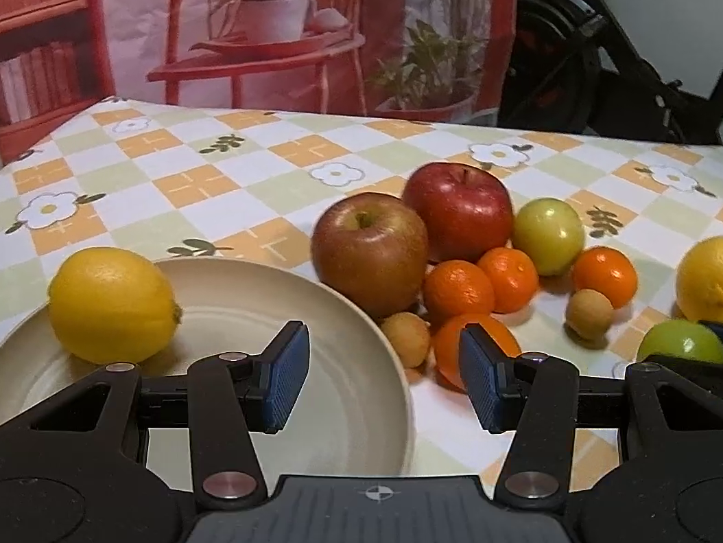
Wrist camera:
farther from lens, the plate seen at 350,422 or the exercise bike seen at 560,88: The exercise bike.
farther from lens, the lemon seen at 114,307 or the brownish apple seen at 369,246: The brownish apple.
width across the brownish apple seen at 369,246: 2.5 inches.
spatial distance the lemon seen at 114,307 to the brownish apple seen at 369,246: 5.1 inches.
